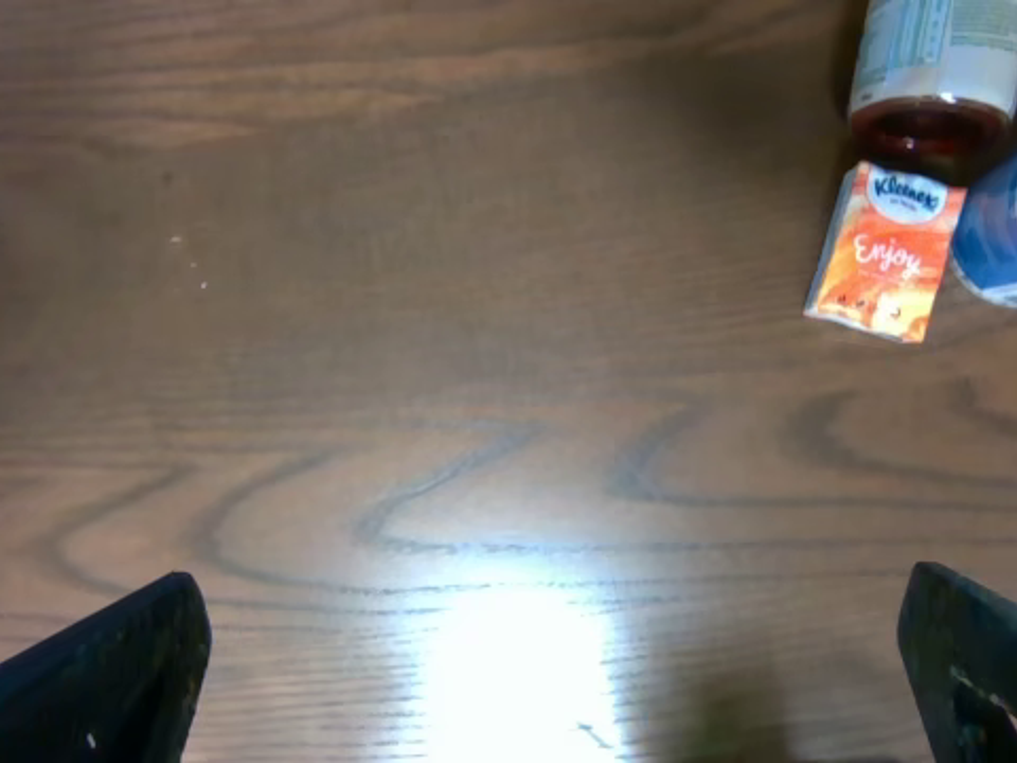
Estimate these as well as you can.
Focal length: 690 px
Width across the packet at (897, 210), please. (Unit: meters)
0.054 meters
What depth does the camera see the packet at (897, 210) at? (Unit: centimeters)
31.0 centimeters
